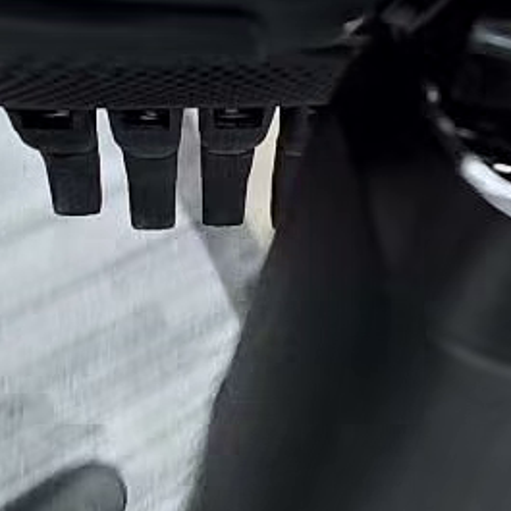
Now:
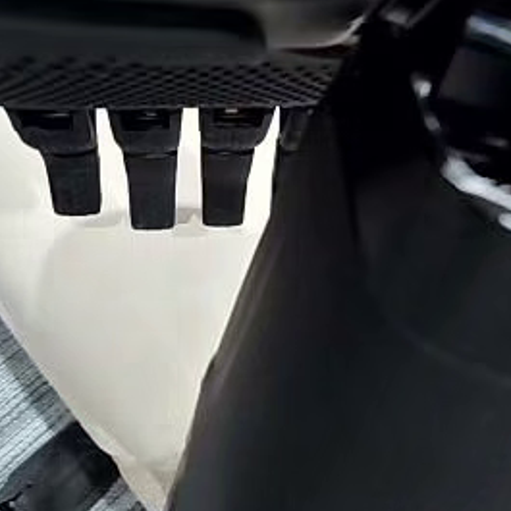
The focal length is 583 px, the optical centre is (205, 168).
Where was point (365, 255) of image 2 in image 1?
on the gripper
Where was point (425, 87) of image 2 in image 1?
on the gripper
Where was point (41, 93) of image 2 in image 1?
on the gripper
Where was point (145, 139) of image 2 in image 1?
on the gripper
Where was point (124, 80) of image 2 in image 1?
on the gripper
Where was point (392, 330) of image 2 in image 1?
on the gripper
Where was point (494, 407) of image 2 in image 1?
on the gripper
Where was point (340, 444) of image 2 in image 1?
on the gripper
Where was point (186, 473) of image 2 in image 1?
on the gripper
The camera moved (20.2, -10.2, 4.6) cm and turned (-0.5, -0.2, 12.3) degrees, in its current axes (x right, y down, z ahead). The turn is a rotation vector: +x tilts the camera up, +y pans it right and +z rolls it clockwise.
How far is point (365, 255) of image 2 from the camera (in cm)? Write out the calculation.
In image 1: it moves with the camera, so can't triangulate
Depth by eye: about 6.2 cm
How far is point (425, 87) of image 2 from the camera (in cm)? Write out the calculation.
In image 1: it moves with the camera, so can't triangulate
Depth by eye: about 5.9 cm
